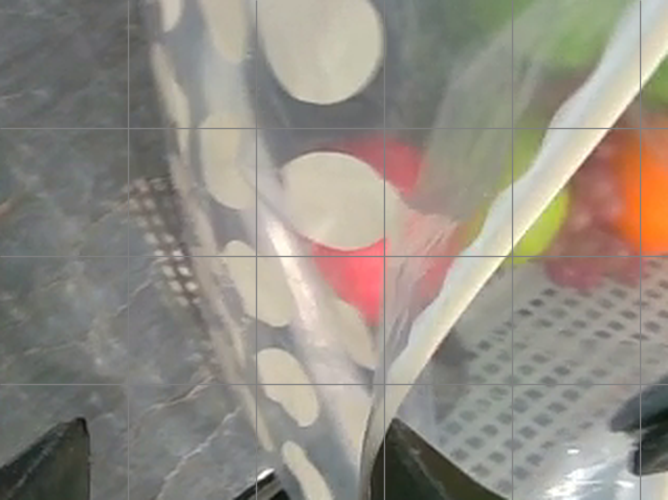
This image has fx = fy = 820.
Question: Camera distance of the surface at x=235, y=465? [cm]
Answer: about 39.8 cm

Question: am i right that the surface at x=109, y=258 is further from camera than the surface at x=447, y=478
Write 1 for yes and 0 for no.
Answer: 1

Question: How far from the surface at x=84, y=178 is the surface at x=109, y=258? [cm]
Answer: about 3.6 cm

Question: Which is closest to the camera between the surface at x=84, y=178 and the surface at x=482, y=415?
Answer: the surface at x=84, y=178

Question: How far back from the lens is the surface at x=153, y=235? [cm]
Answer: about 35.6 cm

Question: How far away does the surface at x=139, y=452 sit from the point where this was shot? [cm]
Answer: about 36.7 cm

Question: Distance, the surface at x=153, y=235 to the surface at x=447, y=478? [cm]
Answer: about 26.0 cm

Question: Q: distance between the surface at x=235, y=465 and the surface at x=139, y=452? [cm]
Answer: about 5.4 cm

